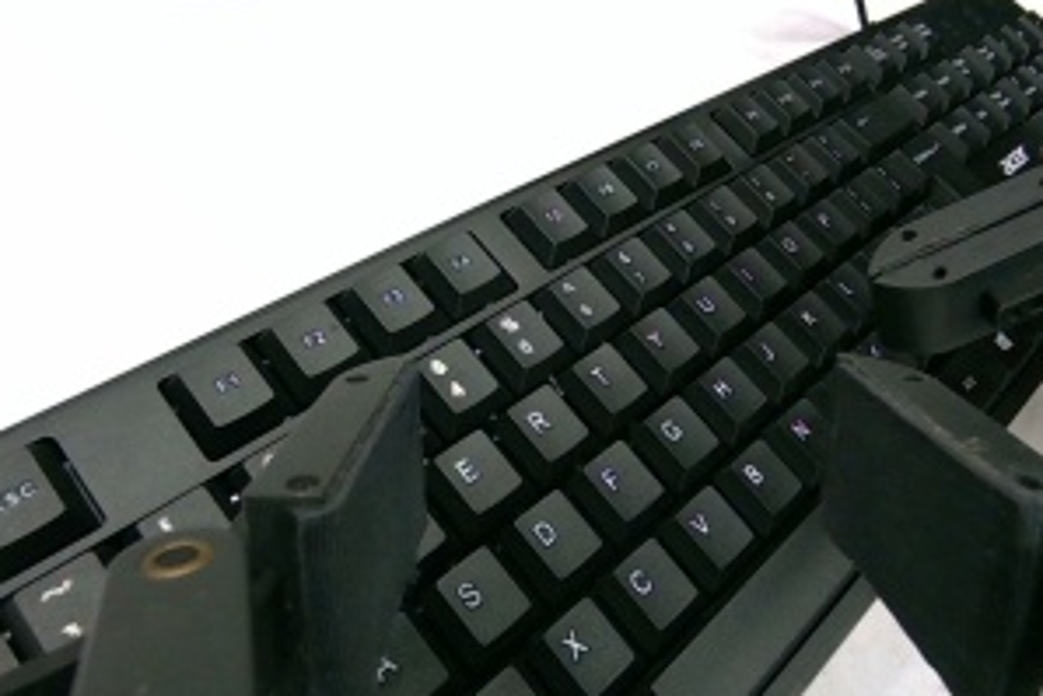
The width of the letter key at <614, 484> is 1.7 cm.
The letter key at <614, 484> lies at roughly 15.5 cm from the camera.
